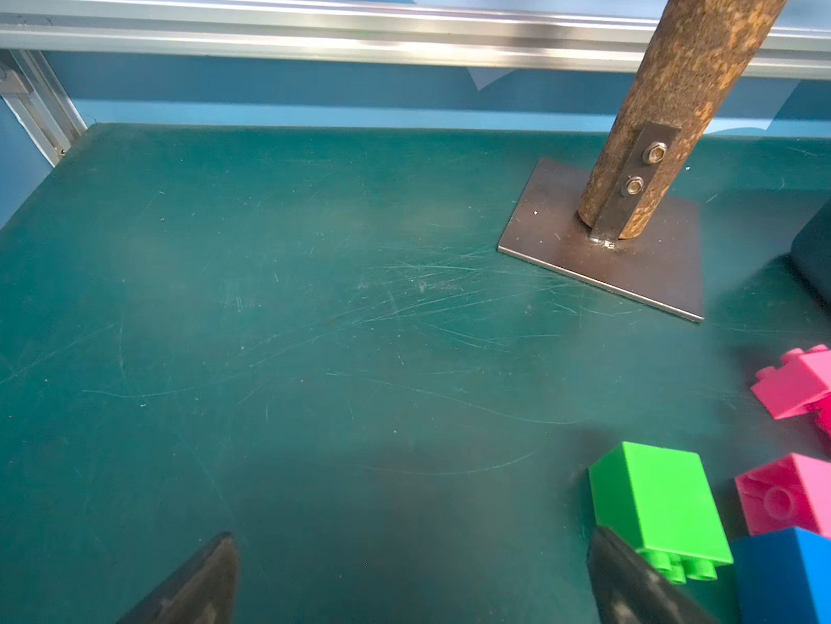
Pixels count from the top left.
- Which direction, right or left, in the camera's frame, would you tell someone to slide the small blue brick @ <807, 579> so it sits level with the gripper side to side?
- left
- Viewing this photo the right way up, on which side of the small blue brick @ <807, 579> does the green square brick @ <652, 495> appear: right or left?
- left
- If a wiper moved leftward across the whole photo, which would it pass later, the pink brick @ <800, 492> or the green square brick @ <652, 495>?
- the green square brick
